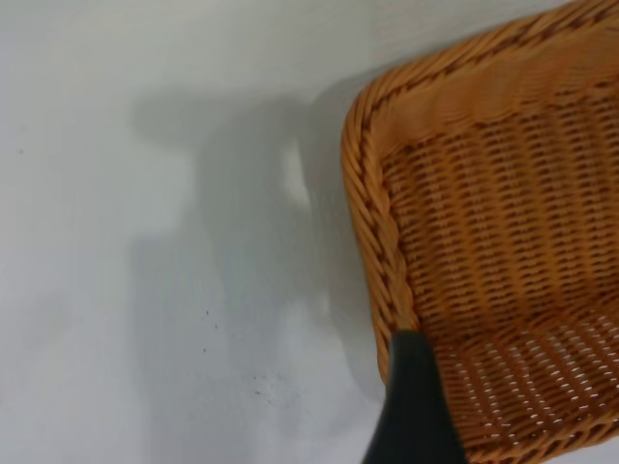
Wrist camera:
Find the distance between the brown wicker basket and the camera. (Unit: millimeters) 361 millimeters
